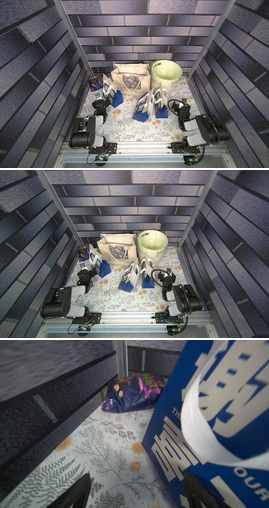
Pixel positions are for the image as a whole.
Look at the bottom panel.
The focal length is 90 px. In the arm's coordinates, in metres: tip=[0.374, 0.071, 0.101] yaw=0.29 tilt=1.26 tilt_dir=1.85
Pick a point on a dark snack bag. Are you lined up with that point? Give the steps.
Dark snack bag: at (131, 395)
Spot straight below the gripper: (134, 495)
Offset right in the image ≈ -0.010 m
Offset up in the image ≈ 0.210 m
Image right, in the arm's axes = (cos(yaw), sin(yaw)) = (cos(0.29), sin(0.29)) = (0.958, 0.286)
Image up, in the arm's axes = (-sin(yaw), cos(yaw)) = (-0.286, 0.958)
Move = offset right × image right + offset up × image up = -0.010 × (0.958, 0.286) + 0.210 × (-0.286, 0.958) = (-0.070, 0.198) m
Target = tip + move = (0.374, 0.071) + (-0.070, 0.198) = (0.304, 0.269) m
Distance to move = √((-0.070)² + 0.198²) = 0.210 m
Lined up (within 0.02 m)? 0.210 ≥ 0.02, so no
